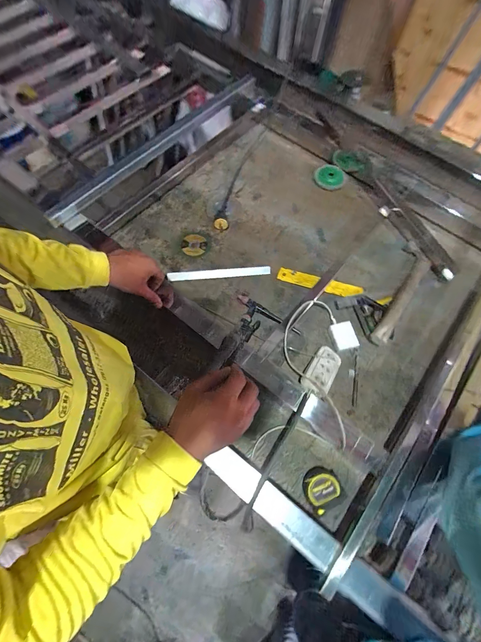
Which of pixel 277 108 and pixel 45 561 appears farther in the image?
pixel 277 108

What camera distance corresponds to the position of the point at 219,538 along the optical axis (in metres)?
1.035

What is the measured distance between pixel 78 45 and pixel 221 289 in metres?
1.600

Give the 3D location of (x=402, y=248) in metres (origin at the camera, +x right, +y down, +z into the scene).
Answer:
(0.445, -0.189, 0.723)

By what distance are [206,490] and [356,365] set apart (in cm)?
92.8

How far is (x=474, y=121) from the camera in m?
1.494

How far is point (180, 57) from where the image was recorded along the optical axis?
42.07 inches

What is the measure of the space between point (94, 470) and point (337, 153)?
0.971 meters

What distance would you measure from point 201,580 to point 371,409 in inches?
40.39

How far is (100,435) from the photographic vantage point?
0.325 meters

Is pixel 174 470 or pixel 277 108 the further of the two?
pixel 277 108

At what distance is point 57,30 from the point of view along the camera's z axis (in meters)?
1.512

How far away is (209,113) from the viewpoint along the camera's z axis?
1.098m

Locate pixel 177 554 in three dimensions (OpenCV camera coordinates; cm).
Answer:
(-24.9, 95.0, 102.1)

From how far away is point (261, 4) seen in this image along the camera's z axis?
4.838 ft

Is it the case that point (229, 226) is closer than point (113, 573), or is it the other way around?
point (113, 573)

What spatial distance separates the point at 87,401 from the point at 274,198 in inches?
30.24

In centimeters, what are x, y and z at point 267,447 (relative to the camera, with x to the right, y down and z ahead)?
(5.8, 26.0, 52.0)

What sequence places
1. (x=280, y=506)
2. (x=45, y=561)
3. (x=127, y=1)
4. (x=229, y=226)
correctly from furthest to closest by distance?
1. (x=127, y=1)
2. (x=229, y=226)
3. (x=280, y=506)
4. (x=45, y=561)

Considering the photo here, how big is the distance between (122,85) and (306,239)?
1329 mm

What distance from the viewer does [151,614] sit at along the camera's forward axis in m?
0.927

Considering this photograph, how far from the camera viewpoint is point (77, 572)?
0.249 meters

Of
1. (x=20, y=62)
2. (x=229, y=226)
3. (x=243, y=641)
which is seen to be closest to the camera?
(x=229, y=226)
